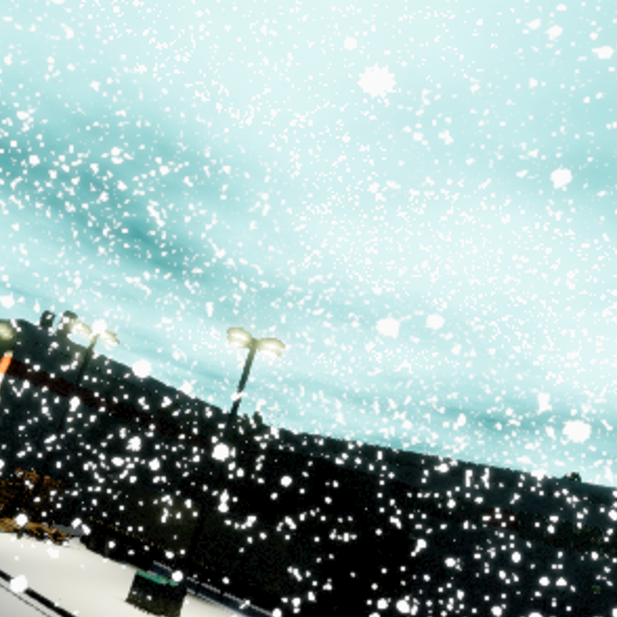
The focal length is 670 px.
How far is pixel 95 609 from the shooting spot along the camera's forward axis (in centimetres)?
1957

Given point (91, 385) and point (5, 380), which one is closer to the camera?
point (5, 380)

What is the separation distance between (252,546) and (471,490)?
16966 mm

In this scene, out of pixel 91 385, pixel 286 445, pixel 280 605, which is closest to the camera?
pixel 280 605

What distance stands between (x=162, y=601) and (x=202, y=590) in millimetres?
12665

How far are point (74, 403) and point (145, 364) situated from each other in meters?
7.06

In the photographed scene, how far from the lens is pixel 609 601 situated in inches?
1435

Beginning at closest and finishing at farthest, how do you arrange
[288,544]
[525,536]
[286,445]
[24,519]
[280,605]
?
[24,519] → [288,544] → [280,605] → [525,536] → [286,445]

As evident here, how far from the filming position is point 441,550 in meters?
42.5

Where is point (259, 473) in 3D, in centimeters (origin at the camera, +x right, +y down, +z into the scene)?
(-307, 963, 3899)

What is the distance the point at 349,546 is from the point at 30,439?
68.2 feet

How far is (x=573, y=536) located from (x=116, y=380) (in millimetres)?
29582

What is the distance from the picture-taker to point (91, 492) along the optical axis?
144 ft

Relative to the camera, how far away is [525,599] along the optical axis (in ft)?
127

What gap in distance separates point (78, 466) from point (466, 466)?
2505 centimetres

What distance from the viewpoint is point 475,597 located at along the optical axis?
132 ft

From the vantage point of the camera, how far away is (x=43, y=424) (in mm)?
41169

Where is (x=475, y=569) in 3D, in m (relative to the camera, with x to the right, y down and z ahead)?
(9.55, 15.45, 40.88)

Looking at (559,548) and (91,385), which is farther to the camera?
(91,385)

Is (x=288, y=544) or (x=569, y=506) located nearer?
(x=288, y=544)

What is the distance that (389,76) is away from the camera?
10.8 ft

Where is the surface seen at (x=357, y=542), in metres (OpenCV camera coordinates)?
(2.25, 11.67, 33.86)

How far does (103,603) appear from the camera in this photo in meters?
20.9
